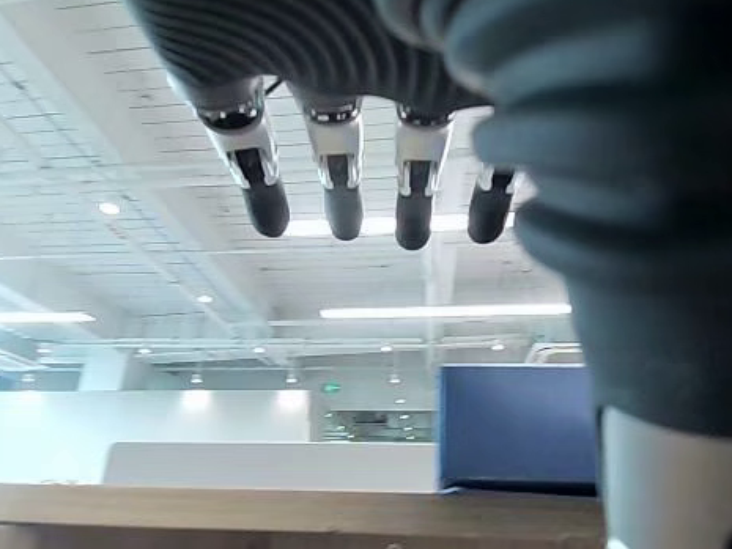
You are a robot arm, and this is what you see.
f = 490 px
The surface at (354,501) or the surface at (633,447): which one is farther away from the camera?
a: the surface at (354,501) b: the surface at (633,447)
a
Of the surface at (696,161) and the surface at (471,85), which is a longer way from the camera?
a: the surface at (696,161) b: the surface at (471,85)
b
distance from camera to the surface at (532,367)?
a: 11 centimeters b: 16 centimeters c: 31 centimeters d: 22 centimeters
d
